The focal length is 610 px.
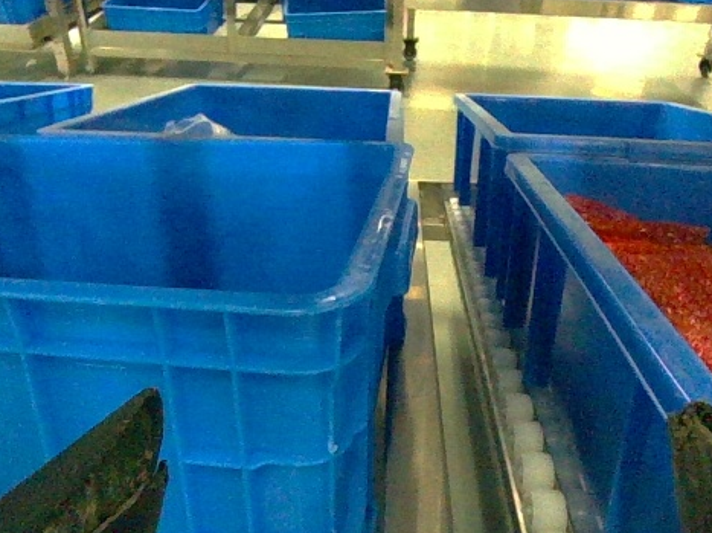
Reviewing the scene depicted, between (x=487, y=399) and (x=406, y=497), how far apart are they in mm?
173

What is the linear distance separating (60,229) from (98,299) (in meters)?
0.409

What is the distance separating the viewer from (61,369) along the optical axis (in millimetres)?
250

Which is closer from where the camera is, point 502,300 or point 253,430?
point 253,430

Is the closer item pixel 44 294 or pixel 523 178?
pixel 44 294

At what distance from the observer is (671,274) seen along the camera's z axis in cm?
46.0

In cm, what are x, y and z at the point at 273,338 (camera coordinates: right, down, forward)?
(-3.1, 2.7, 23.0)

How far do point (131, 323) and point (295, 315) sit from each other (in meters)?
0.068

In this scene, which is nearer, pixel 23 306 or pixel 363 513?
pixel 23 306

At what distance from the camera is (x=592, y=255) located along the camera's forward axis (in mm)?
326

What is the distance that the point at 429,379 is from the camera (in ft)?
1.577

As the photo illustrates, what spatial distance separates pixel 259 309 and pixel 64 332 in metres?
0.086

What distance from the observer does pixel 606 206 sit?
0.531m

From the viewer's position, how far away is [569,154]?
55.6cm

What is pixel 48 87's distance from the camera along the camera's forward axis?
1.012 metres

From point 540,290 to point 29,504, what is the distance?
40.9cm

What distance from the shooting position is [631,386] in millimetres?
255

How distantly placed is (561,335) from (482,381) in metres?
0.133

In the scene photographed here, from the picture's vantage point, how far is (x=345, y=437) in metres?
0.260

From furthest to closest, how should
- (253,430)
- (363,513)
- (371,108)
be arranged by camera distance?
(371,108)
(363,513)
(253,430)

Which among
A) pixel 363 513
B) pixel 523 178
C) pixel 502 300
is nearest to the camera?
pixel 363 513

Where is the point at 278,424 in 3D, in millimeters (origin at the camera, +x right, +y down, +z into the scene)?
(-31, 64, 248)

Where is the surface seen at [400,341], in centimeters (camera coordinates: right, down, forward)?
(3.6, 6.2, 50.3)
